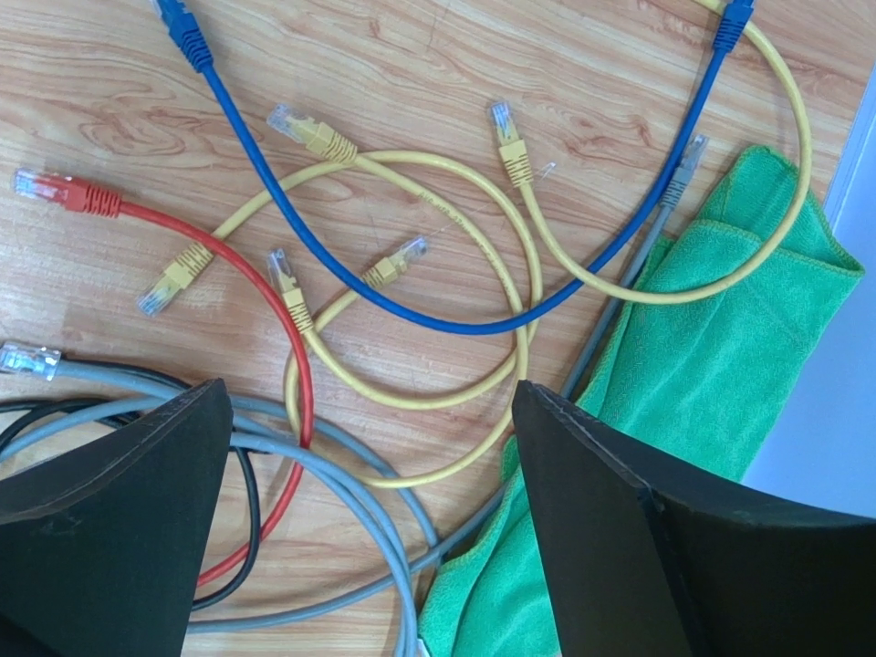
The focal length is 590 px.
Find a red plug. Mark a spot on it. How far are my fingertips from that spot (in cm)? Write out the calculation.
Where the fingertips would meet: at (371, 394), depth ≈ 14.9 cm
Red plug: at (63, 190), depth ≈ 25.7 cm
Ahead = object depth - fingertip depth = 25.7 - 14.9 = 10.8 cm
Right of the fingertips ≈ -13.6 cm
Down from the fingertips ≈ -7.7 cm
Total distance = √(ahead² + right² + down²) = √(10.8² + (-13.6)² + (-7.7)²) = 19.0 cm
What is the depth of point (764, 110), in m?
0.35
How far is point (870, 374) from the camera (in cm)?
35.2
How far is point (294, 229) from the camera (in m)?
0.28
